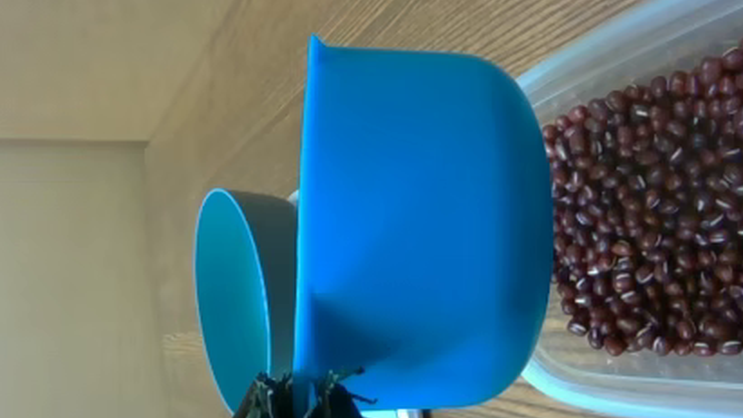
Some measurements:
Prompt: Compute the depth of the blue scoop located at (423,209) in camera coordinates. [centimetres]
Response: 9.9 cm

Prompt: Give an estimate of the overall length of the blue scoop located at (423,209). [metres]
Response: 0.068 m

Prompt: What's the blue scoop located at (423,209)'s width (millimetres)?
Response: 46 mm

